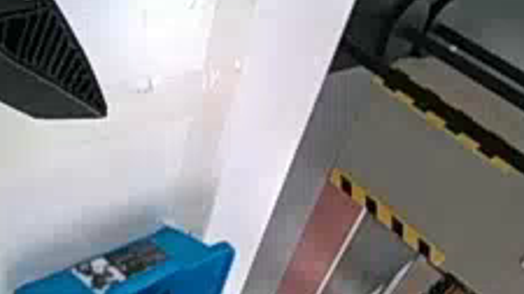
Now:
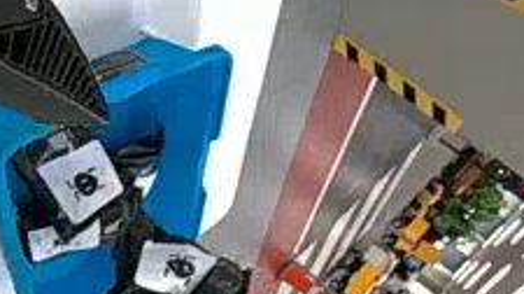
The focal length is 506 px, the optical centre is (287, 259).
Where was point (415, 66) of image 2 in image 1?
[403, 203]
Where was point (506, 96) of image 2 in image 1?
[485, 239]
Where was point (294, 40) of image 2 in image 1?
[294, 172]
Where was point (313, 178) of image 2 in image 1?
[304, 288]
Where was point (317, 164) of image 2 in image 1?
[309, 275]
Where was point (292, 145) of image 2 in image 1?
[284, 262]
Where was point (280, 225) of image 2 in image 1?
out of view
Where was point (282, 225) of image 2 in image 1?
out of view
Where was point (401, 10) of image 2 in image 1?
[392, 154]
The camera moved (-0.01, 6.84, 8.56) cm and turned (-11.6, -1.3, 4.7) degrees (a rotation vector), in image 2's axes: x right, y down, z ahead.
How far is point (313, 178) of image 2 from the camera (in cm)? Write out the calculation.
In image 1: (304, 288)
Lens distortion: small
Corrected for the turn = (304, 288) rotated by (11.6, 1.3, -4.7) degrees = (314, 183)
Disparity in y = 183 - 178 = 5 px, too small to triangulate
Depth by eye ≈ 404.3 cm
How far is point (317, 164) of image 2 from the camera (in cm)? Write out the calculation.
In image 1: (309, 275)
Lens distortion: small
Corrected for the turn = (309, 275) rotated by (11.6, 1.3, -4.7) degrees = (318, 169)
Disparity in y = 169 - 164 = 5 px, too small to triangulate
Depth by eye ≈ 392.7 cm
